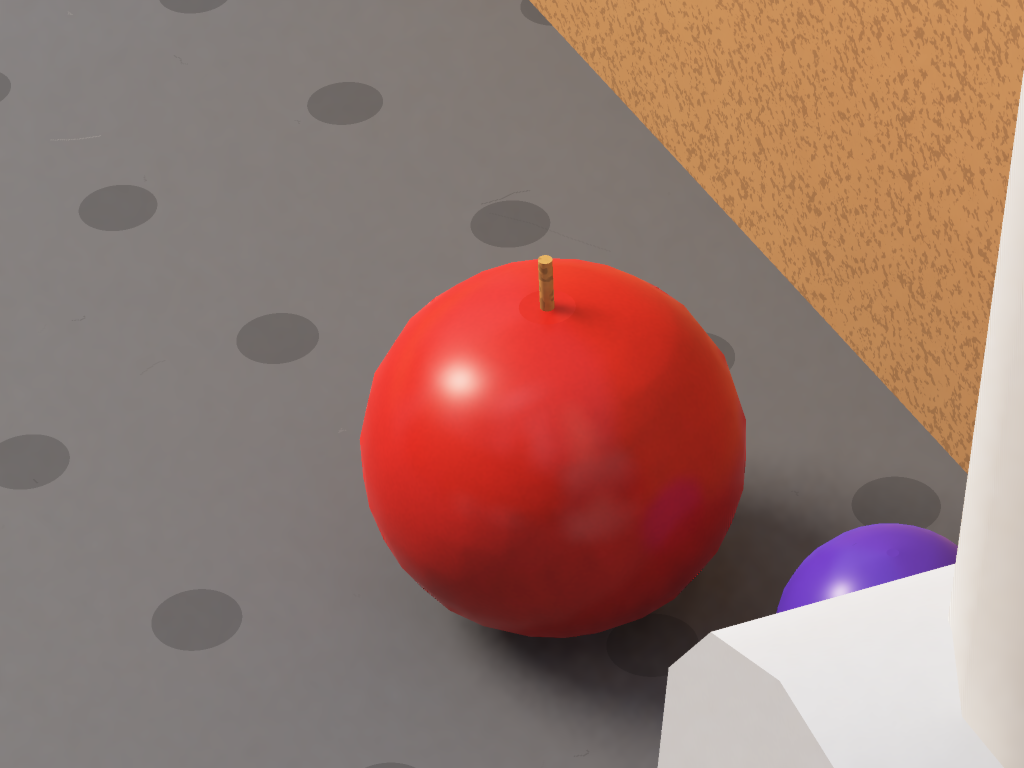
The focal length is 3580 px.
point (204, 571) depth value (metres):
0.66
range to point (475, 471) (metres):
0.60
camera range to point (713, 151) (metres):
0.74
measured depth of point (816, 73) (metres):
0.68
point (246, 741) range from camera (metres):
0.62
